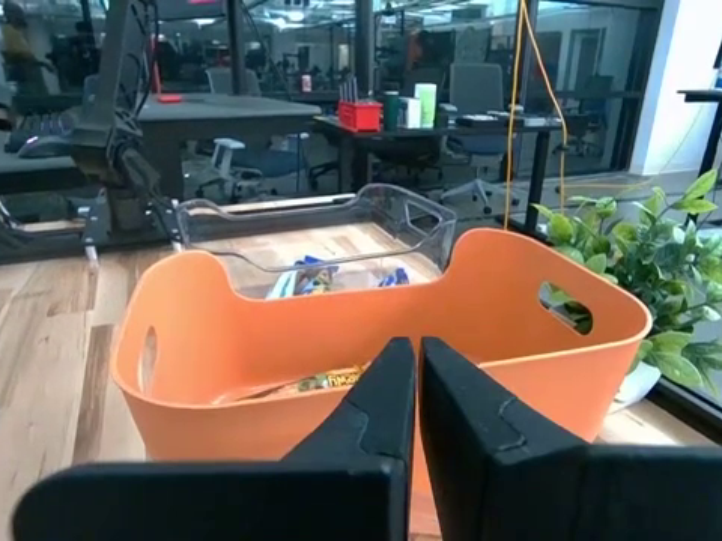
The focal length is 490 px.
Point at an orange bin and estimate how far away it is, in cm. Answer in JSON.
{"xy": [214, 344], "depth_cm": 36.0}
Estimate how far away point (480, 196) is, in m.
3.559
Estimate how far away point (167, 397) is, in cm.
29.9
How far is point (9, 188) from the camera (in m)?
0.966
